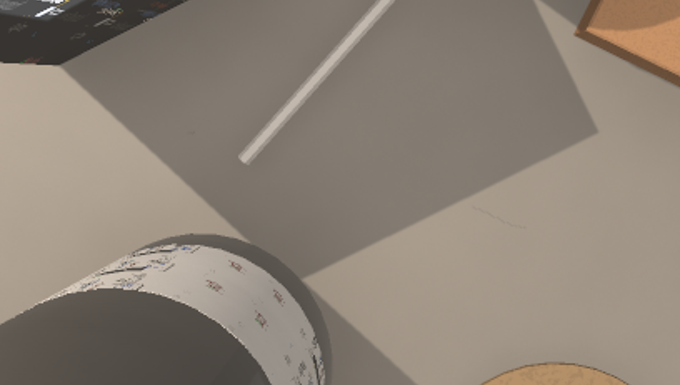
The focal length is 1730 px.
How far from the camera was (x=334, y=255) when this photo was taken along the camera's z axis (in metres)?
0.576

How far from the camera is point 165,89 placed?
1.889 feet

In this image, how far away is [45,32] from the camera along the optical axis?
485 mm

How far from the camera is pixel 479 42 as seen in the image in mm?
569

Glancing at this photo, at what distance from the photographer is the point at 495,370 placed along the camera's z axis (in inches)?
22.65

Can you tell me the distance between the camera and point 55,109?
1.898ft

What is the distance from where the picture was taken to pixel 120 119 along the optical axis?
57.7 centimetres

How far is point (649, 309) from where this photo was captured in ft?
1.874
